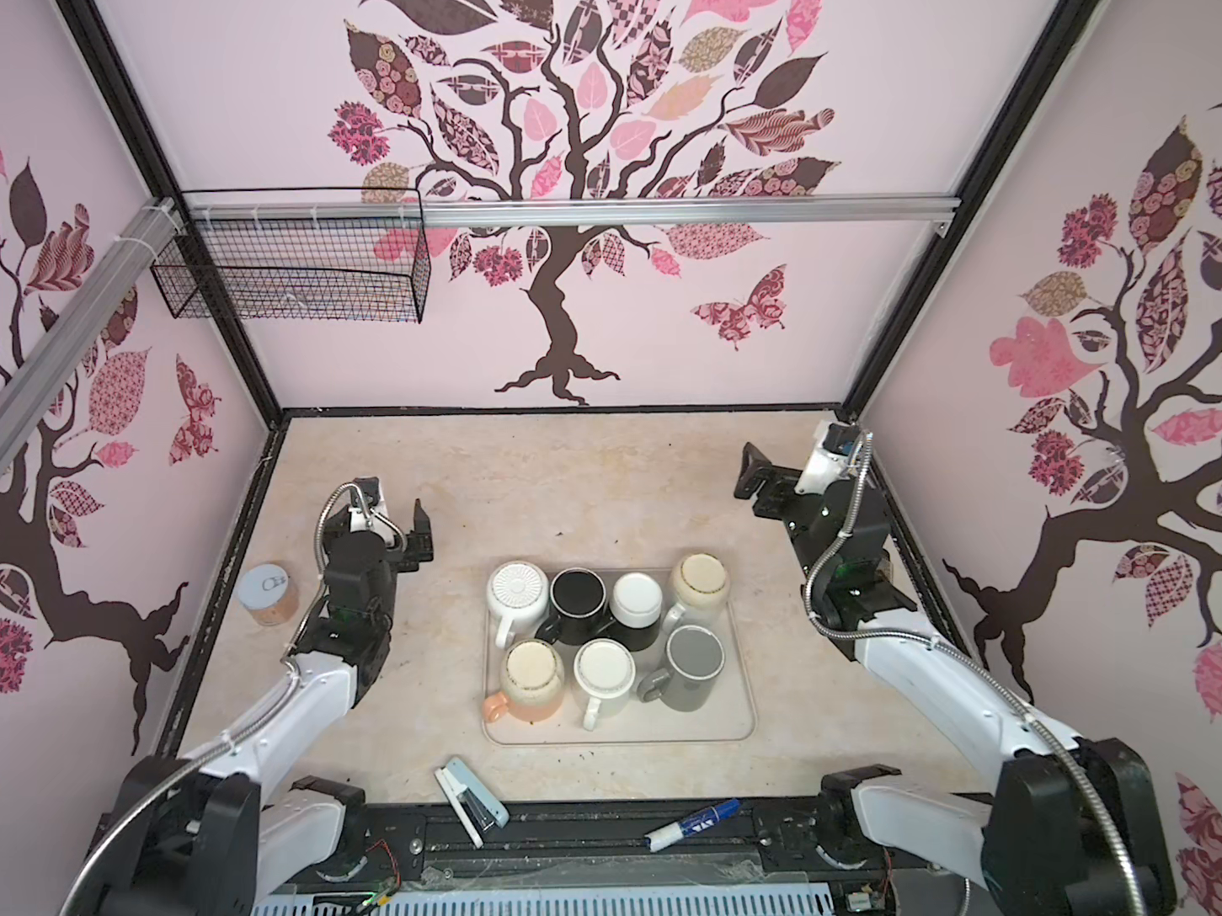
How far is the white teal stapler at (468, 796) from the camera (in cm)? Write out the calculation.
Real size: about 10.0 cm
Opposite edges: (442, 764), (494, 829)
Apparent size = sqrt((494 - 442)^2 + (829 - 764)^2) = 83 px
Focal length: about 610 px
Distance from the camera = focal length * real size / apparent size = 610 * 10.0 / 83 = 73.5 cm
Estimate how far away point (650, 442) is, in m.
1.190
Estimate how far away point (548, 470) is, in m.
1.144
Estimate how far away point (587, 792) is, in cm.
79.6
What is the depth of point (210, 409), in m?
1.054
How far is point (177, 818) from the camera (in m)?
0.457
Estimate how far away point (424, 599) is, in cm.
97.5
